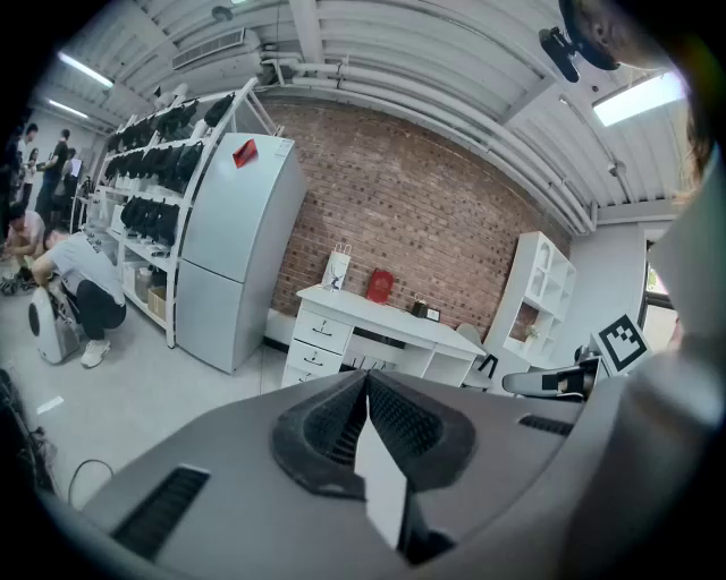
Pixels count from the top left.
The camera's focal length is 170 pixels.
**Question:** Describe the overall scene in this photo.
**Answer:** A fisheye view shows a bright indoor workspace with a white beamed ceiling, exposed pipes and a tall fridge beside shelves full of dark items. A white desk with a few things on top stands along the far wall, near a white shelving unit. Several people are on the left, some standing and some crouching, and part of a gripper fills the foreground.

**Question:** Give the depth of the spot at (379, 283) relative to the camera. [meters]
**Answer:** 1.3 m

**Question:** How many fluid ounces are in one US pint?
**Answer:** 16 fluid ounces

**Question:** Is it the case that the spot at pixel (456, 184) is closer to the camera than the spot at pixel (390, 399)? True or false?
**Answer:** false

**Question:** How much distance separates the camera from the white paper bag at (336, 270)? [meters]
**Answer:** 1.3 m

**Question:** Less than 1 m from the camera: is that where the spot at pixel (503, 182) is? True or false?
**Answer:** false

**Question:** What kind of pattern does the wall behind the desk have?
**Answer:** Reddish-brown brickwork

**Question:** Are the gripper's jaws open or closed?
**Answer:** Mostly closed

